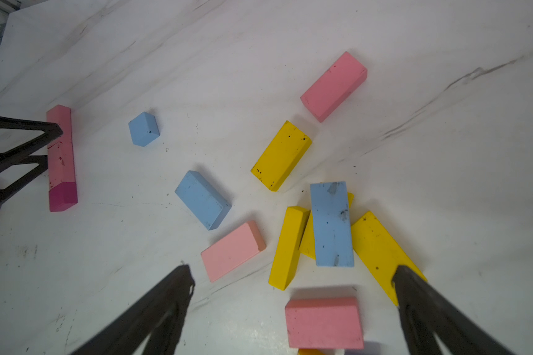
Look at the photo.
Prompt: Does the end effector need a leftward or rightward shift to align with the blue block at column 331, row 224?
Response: Right

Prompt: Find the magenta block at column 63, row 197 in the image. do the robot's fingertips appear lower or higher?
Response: Lower

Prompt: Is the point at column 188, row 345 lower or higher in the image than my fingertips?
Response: Lower

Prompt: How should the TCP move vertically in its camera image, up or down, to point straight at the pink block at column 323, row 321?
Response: Down

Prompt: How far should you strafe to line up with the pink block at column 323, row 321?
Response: 2.6cm to the right

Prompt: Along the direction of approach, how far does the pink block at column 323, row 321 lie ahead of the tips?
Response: 3.4cm

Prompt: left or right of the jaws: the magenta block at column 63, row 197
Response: Left

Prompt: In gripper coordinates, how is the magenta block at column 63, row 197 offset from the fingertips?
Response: 30.7cm to the left, 7.7cm down, 16.4cm forward

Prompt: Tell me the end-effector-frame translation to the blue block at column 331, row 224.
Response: 3.2cm to the right, 2.6cm down, 6.3cm forward

